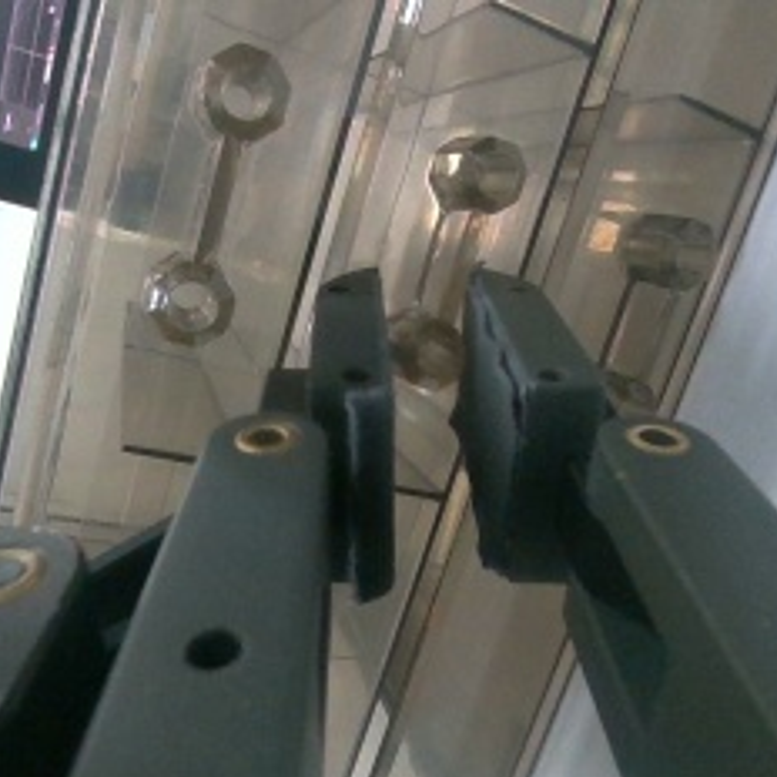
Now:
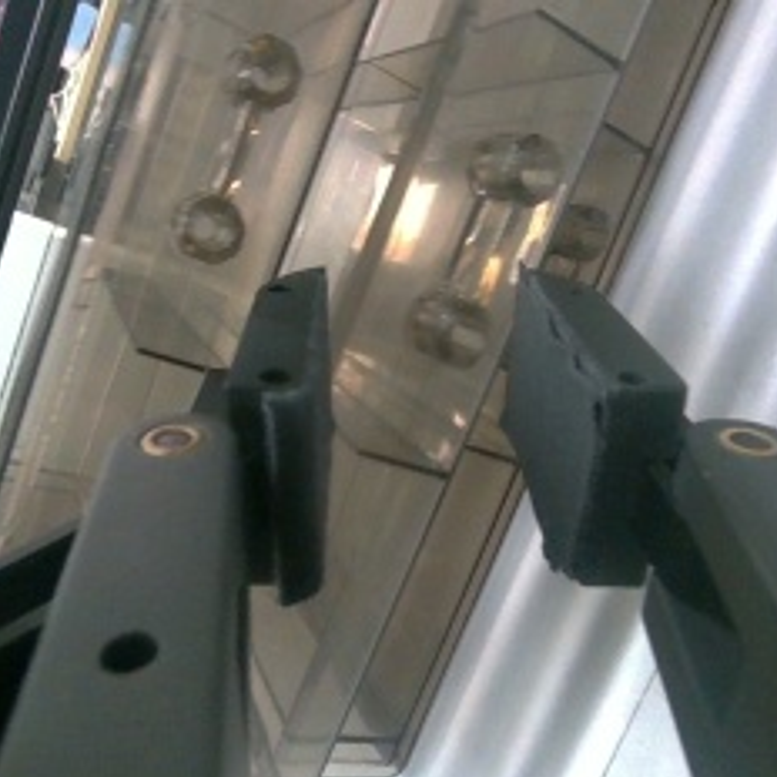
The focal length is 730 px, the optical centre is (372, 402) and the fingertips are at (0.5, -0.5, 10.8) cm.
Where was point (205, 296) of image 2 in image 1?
[197, 376]
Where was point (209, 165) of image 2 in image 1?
[186, 217]
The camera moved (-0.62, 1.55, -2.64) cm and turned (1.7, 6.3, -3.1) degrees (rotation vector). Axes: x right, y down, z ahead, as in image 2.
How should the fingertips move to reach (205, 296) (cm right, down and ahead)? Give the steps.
In image 1: (197, 376)
Lens distortion: small
With the camera's turn undone = (197, 376) rotated by (-1.7, -6.3, 3.1) degrees = (111, 385)
Disparity in x = 111 − 205 = -94 px
Pixels from centre = 111 − 372 = -261 px
Depth = (focal length × move right − pixels from centre × move ahead) / disparity = (730 × (-0.62) − (-261) × (-2.64)) / (-94) = (-452.6 − 689.04) / (-94) = -1141.64 / (-94) = 12.1 cm
Right of the camera = (x − centre x) × depth / focal length = (205 − 372) × 12.1 / 730 = -2.8 cm
Down from the camera = (y − centre y) × depth / focal length = (296 − 402) × 12.1 / 730 = -1.8 cm
From the fingertips = (right, down, depth) − fingertips = (-2.8, -1.8, 12.1) − (0.5, -0.5, 10.8) = (-3.3, -1.3, 1.3) cm
Between the fingers? no
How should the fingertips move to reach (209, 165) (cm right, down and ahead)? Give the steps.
In image 1: (186, 217)
Lens distortion: small
With the camera's turn undone = (186, 217) rotated by (-1.7, -6.3, 3.1) degrees = (110, 222)
Disparity in x = 110 − 209 = -99 px
Pixels from centre = 110 − 372 = -262 px
Depth = (focal length × move right − pixels from centre × move ahead) / disparity = (730 × (-0.62) − (-262) × (-2.64)) / (-99) = (-452.6 − 691.68) / (-99) = -1144.28 / (-99) = 11.6 cm
Right of the camera = (x − centre x) × depth / focal length = (209 − 372) × 11.6 / 730 = -2.6 cm
Down from the camera = (y − centre y) × depth / focal length = (165 − 402) × 11.6 / 730 = -3.8 cm
From the fingertips = (right, down, depth) − fingertips = (-2.6, -3.8, 11.6) − (0.5, -0.5, 10.8) = (-3.1, -3.3, 0.8) cm
Between the fingers? no
